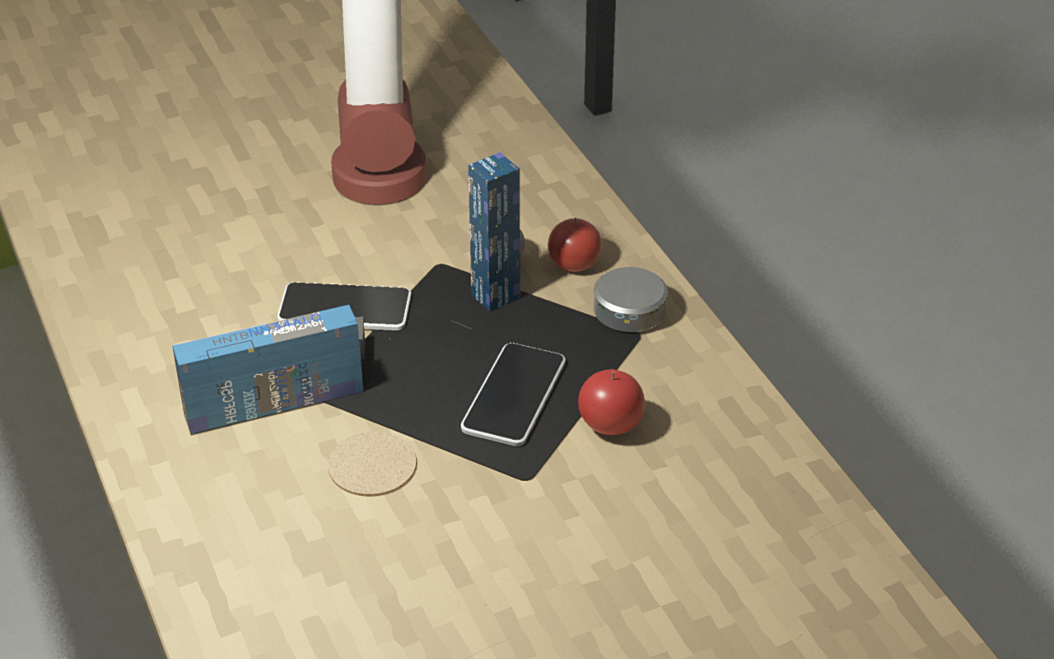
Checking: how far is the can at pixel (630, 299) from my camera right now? 2.0 meters
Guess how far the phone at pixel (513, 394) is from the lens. 1.9 meters
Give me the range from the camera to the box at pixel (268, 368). 1.9 meters
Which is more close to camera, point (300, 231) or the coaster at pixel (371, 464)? the coaster at pixel (371, 464)
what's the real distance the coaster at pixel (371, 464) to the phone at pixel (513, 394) 0.2 meters
